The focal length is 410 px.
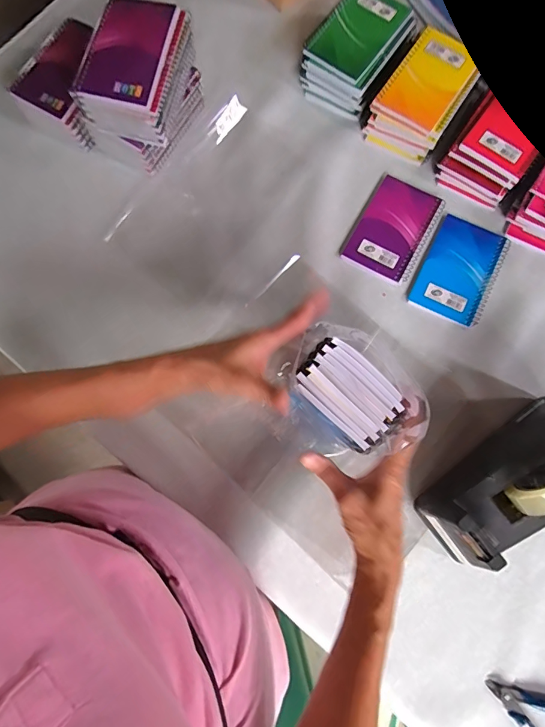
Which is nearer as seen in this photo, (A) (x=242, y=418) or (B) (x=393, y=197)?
(A) (x=242, y=418)

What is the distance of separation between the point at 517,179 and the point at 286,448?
16.89 inches

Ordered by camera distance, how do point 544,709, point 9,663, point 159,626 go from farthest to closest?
1. point 544,709
2. point 159,626
3. point 9,663

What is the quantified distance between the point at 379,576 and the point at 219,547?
14.6cm

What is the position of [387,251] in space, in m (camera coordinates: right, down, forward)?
(0.147, -0.143, 0.530)

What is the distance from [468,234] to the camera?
1.755 ft

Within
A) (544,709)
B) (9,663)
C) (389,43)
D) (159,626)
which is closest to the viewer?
(9,663)

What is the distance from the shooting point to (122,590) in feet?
0.87

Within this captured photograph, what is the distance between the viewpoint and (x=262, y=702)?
12.62 inches

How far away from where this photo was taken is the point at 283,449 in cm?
48.1

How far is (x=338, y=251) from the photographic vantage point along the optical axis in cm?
53.3

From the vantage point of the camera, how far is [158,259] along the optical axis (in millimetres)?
524

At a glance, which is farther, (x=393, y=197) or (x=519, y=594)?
(x=393, y=197)

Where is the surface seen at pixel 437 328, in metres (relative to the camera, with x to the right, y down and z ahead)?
(0.205, -0.044, 0.517)

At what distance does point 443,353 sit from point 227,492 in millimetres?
310

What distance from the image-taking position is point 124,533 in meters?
0.32

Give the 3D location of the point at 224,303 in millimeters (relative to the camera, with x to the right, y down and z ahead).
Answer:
(-60, -75, 517)

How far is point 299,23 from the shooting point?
63.3 centimetres

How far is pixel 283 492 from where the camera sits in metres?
0.47

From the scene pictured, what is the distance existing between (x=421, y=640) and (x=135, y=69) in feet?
2.22

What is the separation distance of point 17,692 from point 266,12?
78.0cm

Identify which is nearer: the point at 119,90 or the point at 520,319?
the point at 119,90

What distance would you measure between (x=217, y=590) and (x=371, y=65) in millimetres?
622
